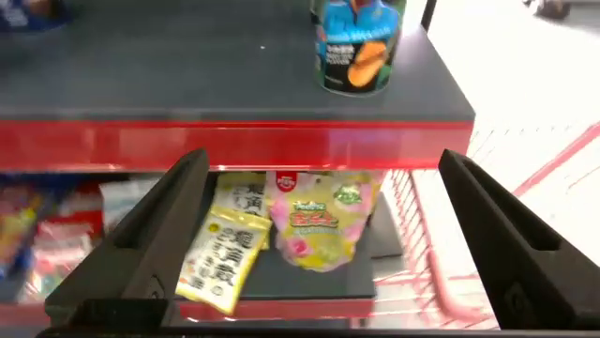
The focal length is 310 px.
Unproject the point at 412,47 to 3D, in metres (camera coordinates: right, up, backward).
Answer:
(0.114, 0.121, -0.305)

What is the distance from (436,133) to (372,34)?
0.299ft

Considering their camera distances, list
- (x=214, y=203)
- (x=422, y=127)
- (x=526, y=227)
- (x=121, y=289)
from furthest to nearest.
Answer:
(x=214, y=203)
(x=422, y=127)
(x=526, y=227)
(x=121, y=289)

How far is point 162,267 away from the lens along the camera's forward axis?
8.2 cm

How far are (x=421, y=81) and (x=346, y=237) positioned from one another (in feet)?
1.05

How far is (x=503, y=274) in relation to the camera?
3.28 inches

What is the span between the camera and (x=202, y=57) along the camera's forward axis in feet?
0.98

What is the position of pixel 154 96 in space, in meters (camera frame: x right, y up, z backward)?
(-0.118, 0.060, -0.252)

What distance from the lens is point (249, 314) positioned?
0.56 meters

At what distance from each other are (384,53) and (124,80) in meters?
0.22

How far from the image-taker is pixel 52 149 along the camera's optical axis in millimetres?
244

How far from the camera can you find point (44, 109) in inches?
9.48

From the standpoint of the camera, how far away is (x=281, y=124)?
237mm

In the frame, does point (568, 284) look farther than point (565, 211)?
No

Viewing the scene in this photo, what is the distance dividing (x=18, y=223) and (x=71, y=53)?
0.48 meters

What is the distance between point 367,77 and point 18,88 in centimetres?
29.4

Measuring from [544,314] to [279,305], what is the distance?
52.7 centimetres

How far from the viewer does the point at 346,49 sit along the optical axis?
222mm

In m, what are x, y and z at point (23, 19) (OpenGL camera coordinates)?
(-0.284, 0.155, -0.318)

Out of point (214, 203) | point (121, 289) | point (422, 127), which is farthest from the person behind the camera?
point (214, 203)

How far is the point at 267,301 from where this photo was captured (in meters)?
0.54

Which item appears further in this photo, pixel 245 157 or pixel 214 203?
pixel 214 203
